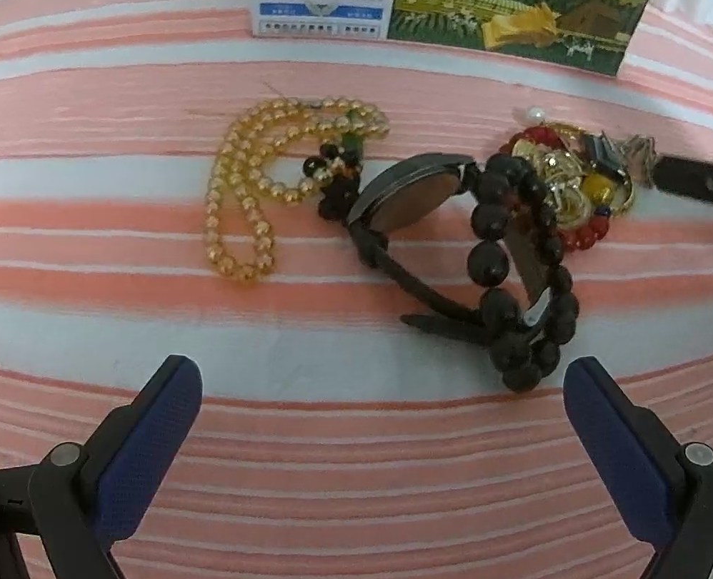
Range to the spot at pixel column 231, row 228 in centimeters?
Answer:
Maybe 15.9 centimeters.
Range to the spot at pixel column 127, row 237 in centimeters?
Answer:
Maybe 15.3 centimeters.
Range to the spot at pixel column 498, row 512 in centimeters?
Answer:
Maybe 11.6 centimeters.
